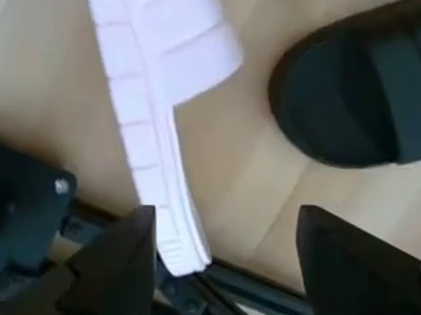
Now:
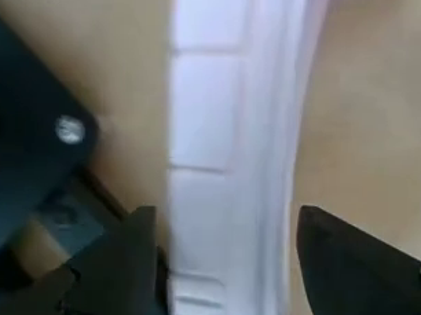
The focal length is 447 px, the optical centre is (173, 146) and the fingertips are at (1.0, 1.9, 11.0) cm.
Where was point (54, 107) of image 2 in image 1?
[49, 178]
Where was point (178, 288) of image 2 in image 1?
[159, 237]
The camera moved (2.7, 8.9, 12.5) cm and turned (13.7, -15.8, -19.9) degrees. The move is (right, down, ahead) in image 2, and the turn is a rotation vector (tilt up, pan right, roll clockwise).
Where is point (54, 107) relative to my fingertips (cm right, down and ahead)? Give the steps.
Match in image 1: (49, 178)
Lens distortion: small
With the camera's turn undone = (49, 178) rotated by (-13.7, 15.8, 19.9) degrees = (149, 261)
Parallax in y = 261 − 107 = 154 px
Pixels from centre = 261 − 146 = 115 px
Depth = (focal length × move down − pixels from centre × move ahead) / parallax = (447 × 8.9 − 115 × 12.5) / 154 = (3978.3 − 1437.5) / 154 = 2540.8 / 154 = 16.5 cm
Right of the camera = (x − centre x) × depth / focal length = (54 − 173) × 16.5 / 447 = -4.4 cm
Down from the camera = (y − centre y) × depth / focal length = (107 − 146) × 16.5 / 447 = -1.4 cm
From the fingertips = (right, down, depth) − fingertips = (-4.4, -1.4, 16.5) − (1.0, 1.9, 11.0) = (-5.4, -3.3, 5.5) cm
Is that point where the fingertips would close? no
